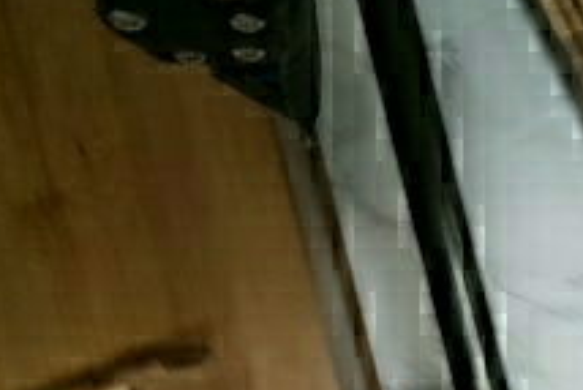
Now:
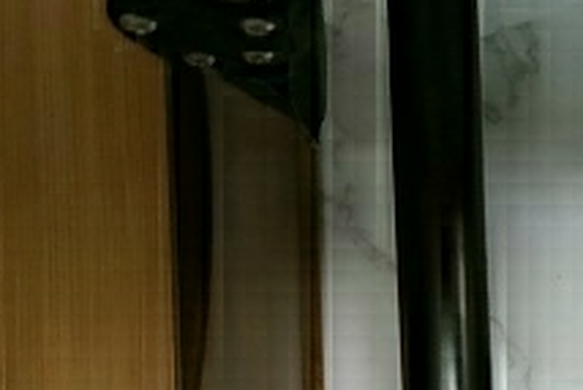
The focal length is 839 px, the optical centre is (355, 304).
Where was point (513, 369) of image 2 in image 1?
[485, 276]
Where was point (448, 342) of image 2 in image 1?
[454, 257]
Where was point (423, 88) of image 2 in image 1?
[408, 106]
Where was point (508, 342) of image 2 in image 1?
[477, 258]
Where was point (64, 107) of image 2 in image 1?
[217, 161]
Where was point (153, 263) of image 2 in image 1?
[291, 240]
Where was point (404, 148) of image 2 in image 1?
[403, 145]
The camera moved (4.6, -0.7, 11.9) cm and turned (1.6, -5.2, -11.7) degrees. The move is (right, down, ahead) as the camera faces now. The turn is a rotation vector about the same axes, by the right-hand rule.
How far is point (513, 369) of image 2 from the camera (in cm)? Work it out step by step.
Match in image 1: (485, 276)
Lens distortion: small
Without the rotation = (485, 276) rotated by (-1.6, 5.2, 11.7) degrees = (564, 334)
Shift in x = 564 - 513 = 51 px
Pixels from centre = 564 - 355 = 209 px
Depth = (focal length * move right - pixels from centre * move ahead) / shift = (839 * 4.6 - 209 * 11.9) / 51 = (3859.4 - 2487.1) / 51 = 1372.3 / 51 = 26.9 cm
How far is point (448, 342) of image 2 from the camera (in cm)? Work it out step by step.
Match in image 1: (454, 257)
Lens distortion: small
Without the rotation = (454, 257) rotated by (-1.6, 5.2, 11.7) degrees = (537, 309)
Shift in x = 537 - 448 = 89 px
Pixels from centre = 537 - 355 = 182 px
Depth = (focal length * move right - pixels from centre * move ahead) / shift = (839 * 4.6 - 182 * 11.9) / 89 = (3859.4 - 2165.8) / 89 = 1693.6 / 89 = 19.0 cm
